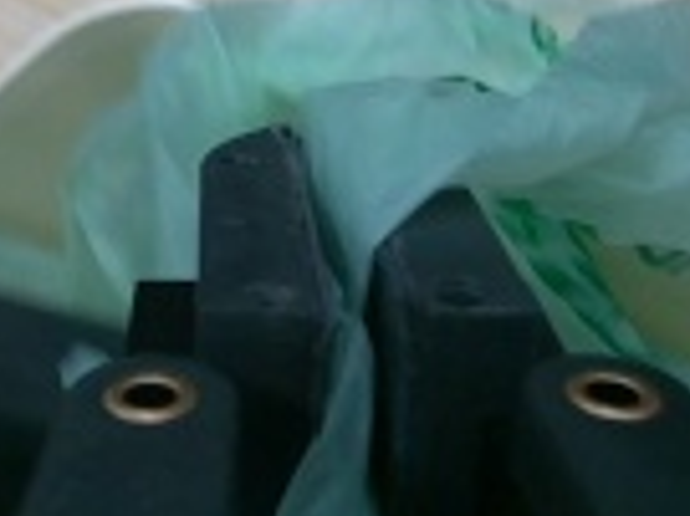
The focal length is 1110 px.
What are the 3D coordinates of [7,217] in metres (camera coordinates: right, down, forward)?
(-0.065, -0.008, 0.206)

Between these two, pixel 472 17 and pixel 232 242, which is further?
pixel 472 17

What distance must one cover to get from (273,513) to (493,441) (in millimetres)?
17

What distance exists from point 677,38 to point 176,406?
90 millimetres

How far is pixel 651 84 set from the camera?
0.439ft

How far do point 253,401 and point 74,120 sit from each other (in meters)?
0.136

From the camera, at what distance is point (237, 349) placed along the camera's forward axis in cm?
8.2

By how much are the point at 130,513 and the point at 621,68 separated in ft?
0.296

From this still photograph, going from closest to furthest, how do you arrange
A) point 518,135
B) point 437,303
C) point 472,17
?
point 437,303, point 518,135, point 472,17

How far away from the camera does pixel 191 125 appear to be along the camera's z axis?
6.36 inches

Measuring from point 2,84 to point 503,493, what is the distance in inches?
5.54

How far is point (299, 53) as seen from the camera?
162mm

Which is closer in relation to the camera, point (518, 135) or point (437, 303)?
point (437, 303)

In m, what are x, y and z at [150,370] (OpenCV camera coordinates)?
(-0.014, 0.008, 0.076)

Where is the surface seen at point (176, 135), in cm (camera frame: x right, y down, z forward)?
(-2.5, -1.8, 16.2)

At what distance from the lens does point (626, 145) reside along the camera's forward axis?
0.131 metres

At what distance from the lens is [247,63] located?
16.3cm

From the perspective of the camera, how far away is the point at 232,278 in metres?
0.086

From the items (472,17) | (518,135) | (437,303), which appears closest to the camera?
(437,303)

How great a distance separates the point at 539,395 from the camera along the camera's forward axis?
0.076m

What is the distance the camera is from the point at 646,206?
138 millimetres
